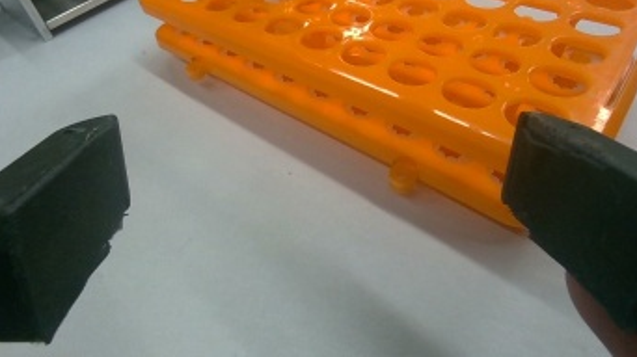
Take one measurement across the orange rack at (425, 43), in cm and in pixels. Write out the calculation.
Actual span ≈ 23.2 cm
Opposite edges: (160, 28), (622, 118)
Span in pixels = √((622 - 160)² + (118 - 28)²) = 471 px
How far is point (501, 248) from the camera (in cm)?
15.4
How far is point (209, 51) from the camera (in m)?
0.228
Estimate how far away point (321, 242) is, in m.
0.165
